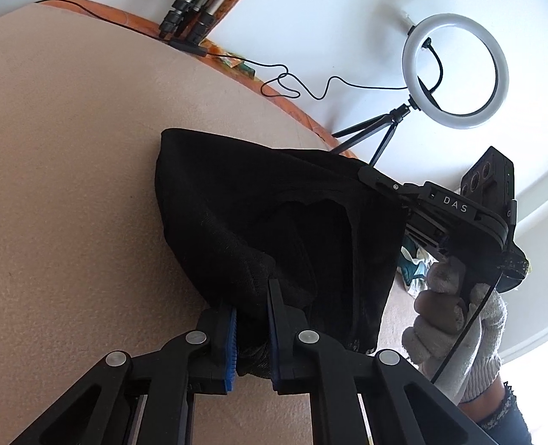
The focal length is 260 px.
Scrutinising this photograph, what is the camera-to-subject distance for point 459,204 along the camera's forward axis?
0.168 m

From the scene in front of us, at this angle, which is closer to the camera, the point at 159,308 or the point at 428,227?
the point at 159,308

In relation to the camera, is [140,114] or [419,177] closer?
[140,114]

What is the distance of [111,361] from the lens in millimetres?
58

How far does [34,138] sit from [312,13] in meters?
0.484

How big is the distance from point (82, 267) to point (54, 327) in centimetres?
4.2

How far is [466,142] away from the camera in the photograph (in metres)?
0.653

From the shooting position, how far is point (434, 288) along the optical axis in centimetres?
19.5

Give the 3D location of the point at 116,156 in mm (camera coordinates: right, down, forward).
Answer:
(-124, -53, 175)

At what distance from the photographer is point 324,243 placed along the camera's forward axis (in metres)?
0.176

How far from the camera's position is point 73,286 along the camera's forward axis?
0.372 ft

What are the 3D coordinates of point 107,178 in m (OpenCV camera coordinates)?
(-0.121, -0.032, 0.161)

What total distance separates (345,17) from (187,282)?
523 mm

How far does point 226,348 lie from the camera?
0.239ft

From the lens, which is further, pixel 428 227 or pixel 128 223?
pixel 428 227

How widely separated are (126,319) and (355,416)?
13.4 cm

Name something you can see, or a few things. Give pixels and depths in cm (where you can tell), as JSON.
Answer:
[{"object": "small tripod", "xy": [451, 68], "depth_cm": 44.8}, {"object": "black garment", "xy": [257, 209]}, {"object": "beige blanket", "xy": [44, 192], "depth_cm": 12.1}]

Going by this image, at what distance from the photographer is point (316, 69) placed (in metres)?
0.477
